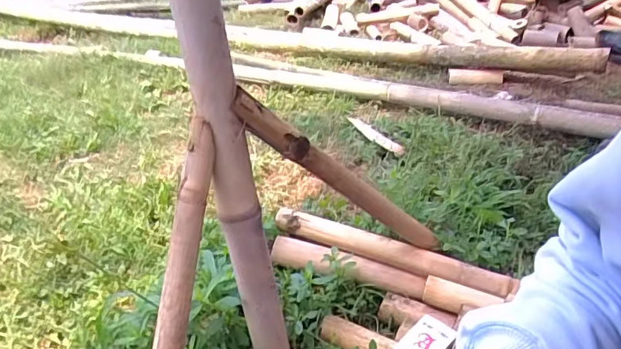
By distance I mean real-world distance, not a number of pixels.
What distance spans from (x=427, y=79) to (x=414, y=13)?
54.6 centimetres

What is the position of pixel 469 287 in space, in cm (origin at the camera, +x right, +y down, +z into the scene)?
(28.5, 20.4, 87.0)

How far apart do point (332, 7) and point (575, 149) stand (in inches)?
58.59

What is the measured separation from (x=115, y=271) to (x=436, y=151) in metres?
0.84

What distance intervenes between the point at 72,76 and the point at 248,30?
81.5 centimetres

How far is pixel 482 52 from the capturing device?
163.0 centimetres

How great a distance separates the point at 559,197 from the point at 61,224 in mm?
1099

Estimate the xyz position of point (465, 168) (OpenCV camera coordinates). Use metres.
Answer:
(0.391, -0.015, 1.223)

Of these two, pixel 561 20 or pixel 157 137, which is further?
pixel 561 20

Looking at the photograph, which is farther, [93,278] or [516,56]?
[516,56]

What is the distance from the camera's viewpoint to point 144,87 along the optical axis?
6.457 ft

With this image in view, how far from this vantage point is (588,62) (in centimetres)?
142.6

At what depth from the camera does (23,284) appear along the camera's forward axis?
980 millimetres

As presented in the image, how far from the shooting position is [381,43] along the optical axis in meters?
1.92

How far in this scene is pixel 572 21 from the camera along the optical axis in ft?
6.07

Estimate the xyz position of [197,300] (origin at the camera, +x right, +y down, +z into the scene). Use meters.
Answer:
(-0.168, 0.187, 0.738)

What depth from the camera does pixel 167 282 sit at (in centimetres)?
60.2

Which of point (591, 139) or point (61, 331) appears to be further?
point (591, 139)

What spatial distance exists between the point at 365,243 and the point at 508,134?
0.64 metres

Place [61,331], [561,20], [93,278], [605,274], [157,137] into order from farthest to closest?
[561,20]
[157,137]
[93,278]
[61,331]
[605,274]

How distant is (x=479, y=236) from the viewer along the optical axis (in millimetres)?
998

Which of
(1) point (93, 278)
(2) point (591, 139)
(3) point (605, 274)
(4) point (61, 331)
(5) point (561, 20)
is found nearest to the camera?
(3) point (605, 274)

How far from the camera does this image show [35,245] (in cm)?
108.8
